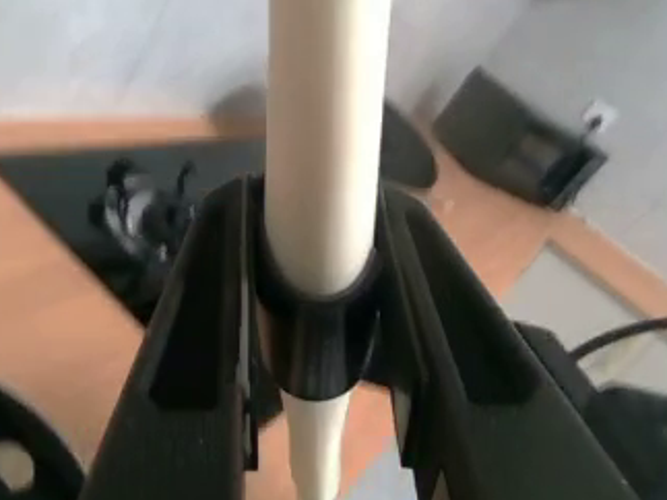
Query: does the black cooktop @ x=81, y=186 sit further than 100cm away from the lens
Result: Nope
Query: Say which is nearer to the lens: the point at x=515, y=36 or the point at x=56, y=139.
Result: The point at x=56, y=139
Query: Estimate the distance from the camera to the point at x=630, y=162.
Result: 167cm
